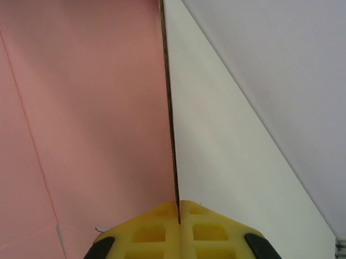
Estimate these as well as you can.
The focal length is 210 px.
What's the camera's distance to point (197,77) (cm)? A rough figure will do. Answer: about 37 cm
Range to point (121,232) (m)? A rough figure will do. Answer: about 0.07 m
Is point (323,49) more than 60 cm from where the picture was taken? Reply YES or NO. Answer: NO
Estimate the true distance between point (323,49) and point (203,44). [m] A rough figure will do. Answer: about 0.20 m
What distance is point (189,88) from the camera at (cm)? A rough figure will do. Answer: about 35 cm
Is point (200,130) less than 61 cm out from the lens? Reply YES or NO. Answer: YES
